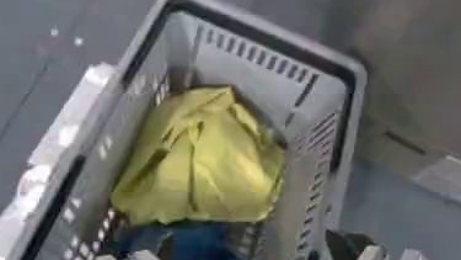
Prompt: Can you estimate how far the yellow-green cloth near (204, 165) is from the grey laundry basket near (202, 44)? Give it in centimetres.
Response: 19.5 centimetres

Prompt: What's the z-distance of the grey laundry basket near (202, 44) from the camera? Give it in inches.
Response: 24.7 inches

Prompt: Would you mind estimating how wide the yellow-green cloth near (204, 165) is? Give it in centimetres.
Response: 23.8 centimetres

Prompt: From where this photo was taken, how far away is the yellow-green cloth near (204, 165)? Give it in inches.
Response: 22.1 inches

